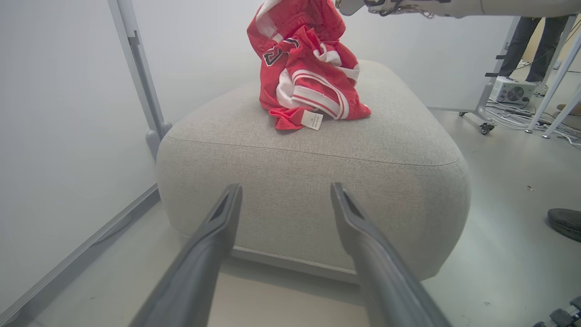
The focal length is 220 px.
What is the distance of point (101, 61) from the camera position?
50.4cm

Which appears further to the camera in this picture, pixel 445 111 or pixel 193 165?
pixel 445 111

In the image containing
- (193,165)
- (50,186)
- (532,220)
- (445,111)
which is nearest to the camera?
(193,165)

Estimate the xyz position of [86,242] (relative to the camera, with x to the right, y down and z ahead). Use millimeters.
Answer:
(-502, 169, 524)

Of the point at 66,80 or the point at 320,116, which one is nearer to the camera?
the point at 320,116

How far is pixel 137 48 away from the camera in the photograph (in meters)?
0.591

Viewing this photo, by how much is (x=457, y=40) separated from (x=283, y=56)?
1358 mm

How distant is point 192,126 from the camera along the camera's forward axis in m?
0.411

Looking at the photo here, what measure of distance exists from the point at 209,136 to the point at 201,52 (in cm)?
65.6

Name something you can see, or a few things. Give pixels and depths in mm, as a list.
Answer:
- clothing [308, 67]: 357 mm
- pale partition panel [59, 136]: 440 mm
- white label [312, 120]: 354 mm
- fan [513, 91]: 1627 mm

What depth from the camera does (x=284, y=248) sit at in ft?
1.351

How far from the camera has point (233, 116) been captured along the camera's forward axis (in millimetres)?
411

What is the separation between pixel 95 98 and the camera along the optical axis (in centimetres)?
50.1

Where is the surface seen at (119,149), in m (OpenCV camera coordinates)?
(-0.459, -0.065, 0.582)

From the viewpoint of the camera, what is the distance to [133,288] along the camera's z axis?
0.498 meters

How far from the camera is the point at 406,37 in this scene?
122.7 centimetres

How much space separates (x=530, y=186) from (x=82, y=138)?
1469mm

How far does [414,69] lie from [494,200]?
91.0cm
